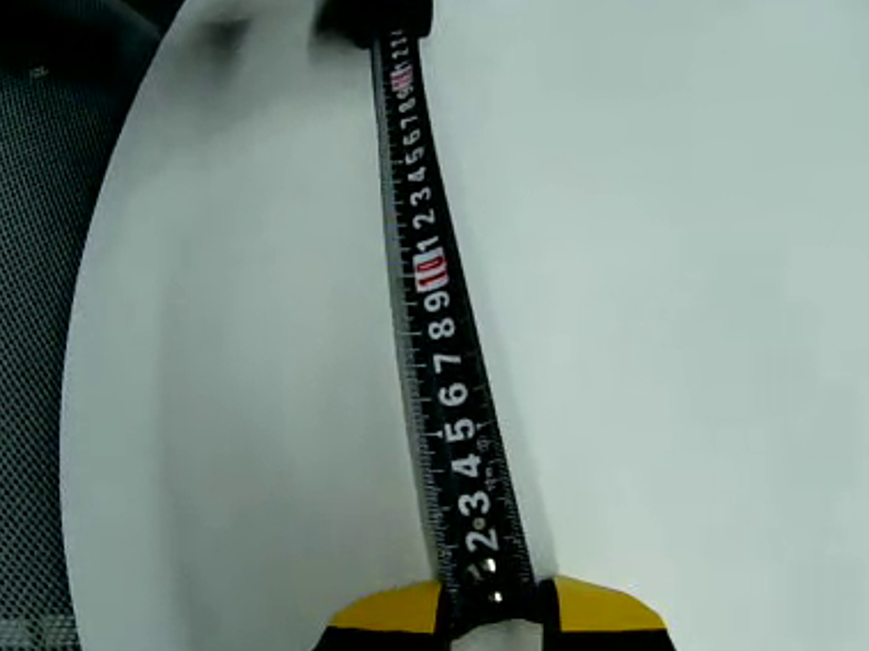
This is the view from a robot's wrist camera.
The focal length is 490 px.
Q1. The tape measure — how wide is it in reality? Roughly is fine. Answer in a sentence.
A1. Edge to edge, the tape measure spans 2 centimeters.

